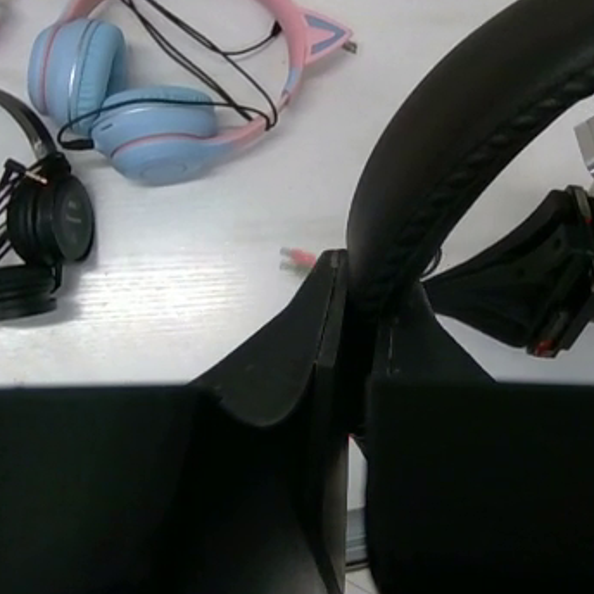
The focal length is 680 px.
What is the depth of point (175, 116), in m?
0.476
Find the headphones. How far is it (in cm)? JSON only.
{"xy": [44, 204], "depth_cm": 45.2}
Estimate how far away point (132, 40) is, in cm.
54.9
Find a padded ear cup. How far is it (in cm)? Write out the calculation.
Pixel: (151, 139)
Edge pixels: (102, 152), (215, 114)
Size in the image = sqrt((215 - 102)^2 + (152 - 114)^2) = 119 px
Actual size: about 8.3 cm
Depth = focal length * actual size / size in the image = 680 * 8.3 / 119 = 47.4 cm
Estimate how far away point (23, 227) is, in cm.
44.7
